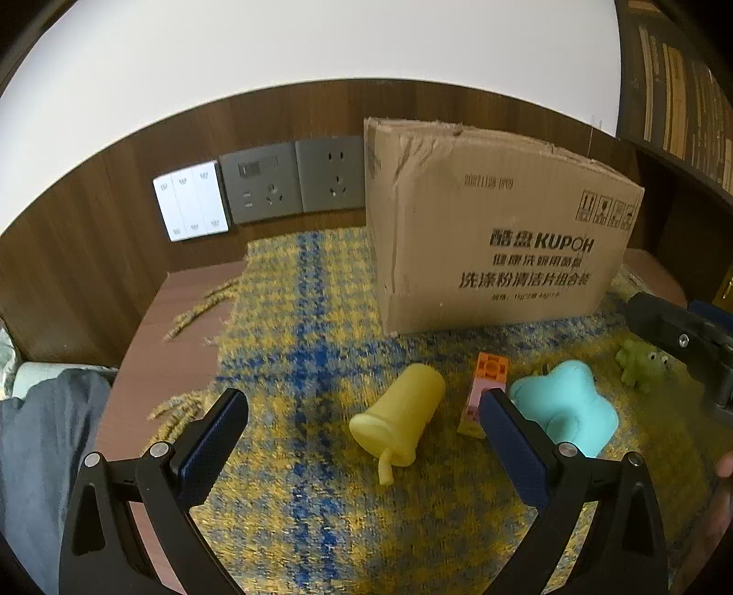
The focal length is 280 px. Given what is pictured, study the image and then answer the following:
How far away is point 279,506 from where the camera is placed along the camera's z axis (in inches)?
5.02

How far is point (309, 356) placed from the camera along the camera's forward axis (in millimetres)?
209

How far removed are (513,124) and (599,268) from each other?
20.1 centimetres

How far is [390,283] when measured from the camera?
0.612ft

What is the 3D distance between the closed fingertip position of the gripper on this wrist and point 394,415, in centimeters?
2.7

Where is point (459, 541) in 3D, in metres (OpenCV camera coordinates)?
(0.053, 0.126, 0.109)

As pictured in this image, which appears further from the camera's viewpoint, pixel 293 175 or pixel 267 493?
pixel 293 175

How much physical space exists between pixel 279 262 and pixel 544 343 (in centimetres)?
28.7

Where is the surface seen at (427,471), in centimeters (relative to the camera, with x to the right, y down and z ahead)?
(3.7, 9.4, 14.3)

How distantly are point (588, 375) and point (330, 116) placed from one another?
12.19 inches

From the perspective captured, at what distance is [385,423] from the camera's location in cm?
13.3

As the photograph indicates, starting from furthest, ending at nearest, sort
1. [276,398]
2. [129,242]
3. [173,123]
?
1. [129,242]
2. [173,123]
3. [276,398]

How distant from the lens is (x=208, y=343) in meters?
0.234

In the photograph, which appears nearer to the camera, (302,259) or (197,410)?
(197,410)

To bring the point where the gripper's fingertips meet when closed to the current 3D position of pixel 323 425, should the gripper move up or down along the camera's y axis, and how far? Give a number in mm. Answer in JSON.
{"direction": "down", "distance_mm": 38}

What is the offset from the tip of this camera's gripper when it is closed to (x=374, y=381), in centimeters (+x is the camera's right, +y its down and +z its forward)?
(0.8, 1.4, 6.0)

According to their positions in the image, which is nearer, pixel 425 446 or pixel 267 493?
pixel 267 493

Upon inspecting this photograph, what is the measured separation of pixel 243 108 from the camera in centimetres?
21.7

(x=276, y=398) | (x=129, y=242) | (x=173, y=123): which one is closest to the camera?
(x=276, y=398)

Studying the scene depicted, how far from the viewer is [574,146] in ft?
0.864

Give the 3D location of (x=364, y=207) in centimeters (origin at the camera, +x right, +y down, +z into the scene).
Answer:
(0.2, -11.9, 31.4)

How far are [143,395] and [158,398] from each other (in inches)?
0.86

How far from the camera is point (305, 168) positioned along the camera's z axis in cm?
27.0

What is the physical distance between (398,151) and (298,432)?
17.4 centimetres

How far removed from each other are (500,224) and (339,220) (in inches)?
8.15

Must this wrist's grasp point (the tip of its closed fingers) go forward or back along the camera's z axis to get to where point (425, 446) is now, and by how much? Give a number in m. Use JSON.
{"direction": "forward", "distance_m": 0.025}

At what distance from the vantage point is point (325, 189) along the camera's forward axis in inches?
11.43
